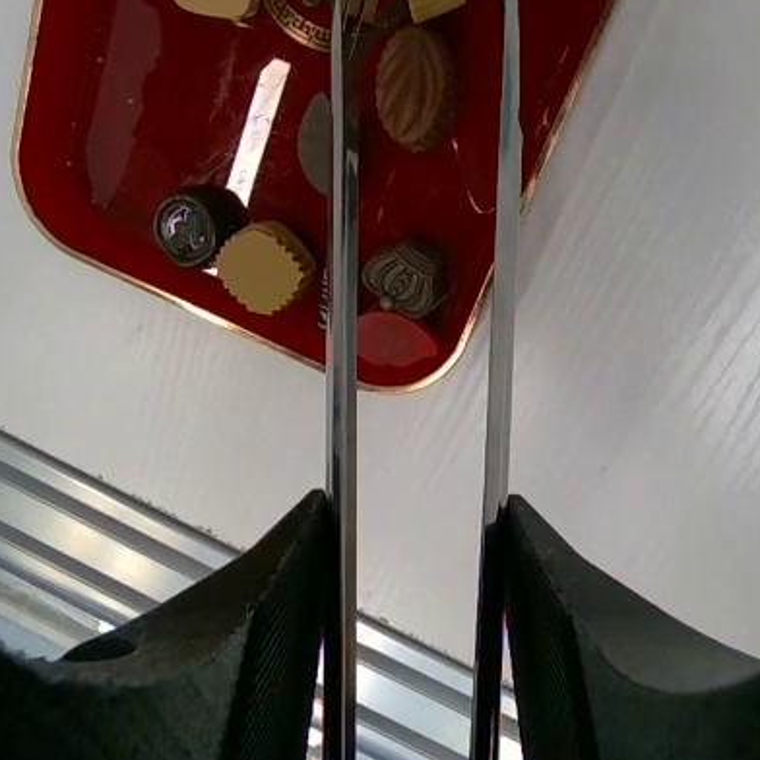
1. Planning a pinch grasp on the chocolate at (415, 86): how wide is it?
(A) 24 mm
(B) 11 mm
(A) 24 mm
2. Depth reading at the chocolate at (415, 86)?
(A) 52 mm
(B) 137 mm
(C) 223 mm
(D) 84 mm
(C) 223 mm
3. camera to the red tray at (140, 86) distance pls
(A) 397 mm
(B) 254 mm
(B) 254 mm
